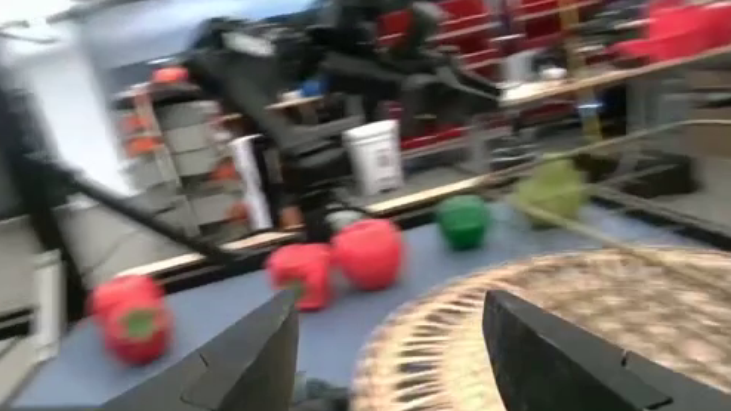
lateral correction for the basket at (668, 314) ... Right 24 cm
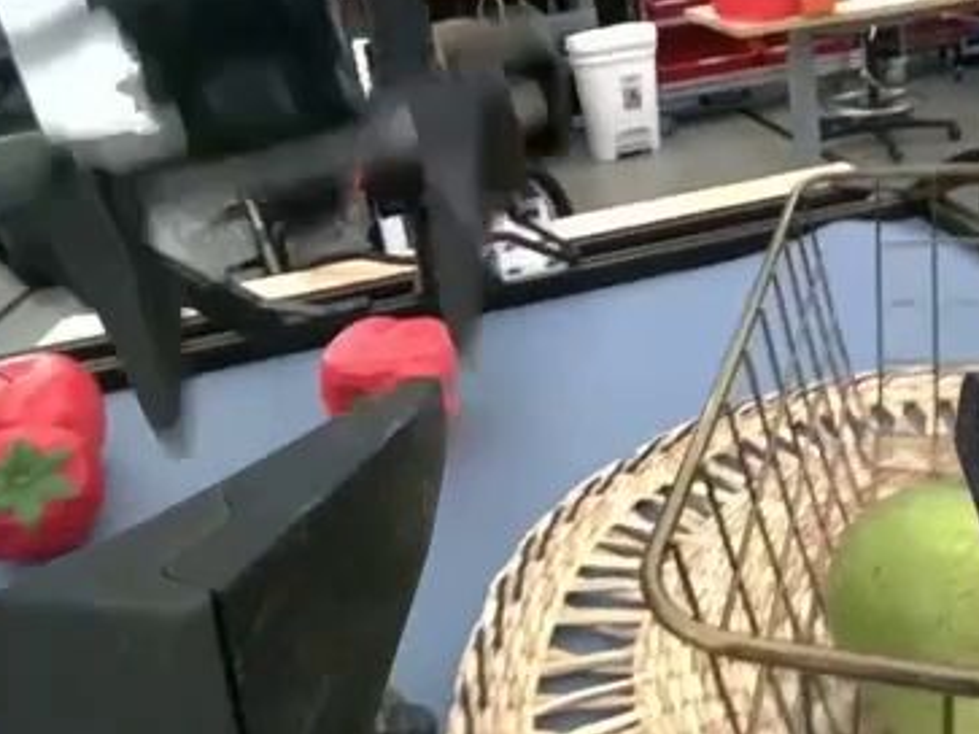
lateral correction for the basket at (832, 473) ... Right 8 cm
